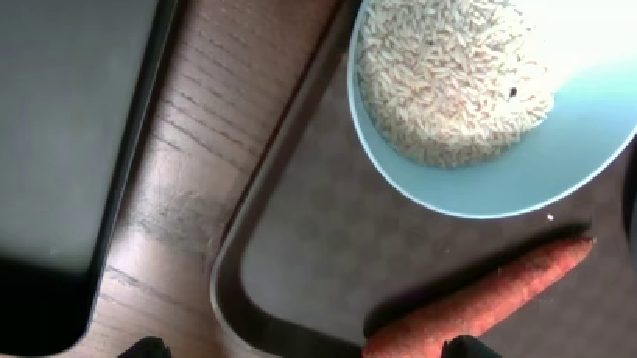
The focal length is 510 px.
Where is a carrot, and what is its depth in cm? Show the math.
Location: (401, 352)
Edge pixels: (471, 286), (492, 326)
Size in the image = √((492 - 471)² + (326 - 286)²) = 45 px
Real size ≈ 2.2 cm
Depth = focal length × real size / size in the image = 510 × 2.2 / 45 = 24.9 cm
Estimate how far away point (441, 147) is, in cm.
21.4
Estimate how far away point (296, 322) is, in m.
0.269
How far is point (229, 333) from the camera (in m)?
0.253
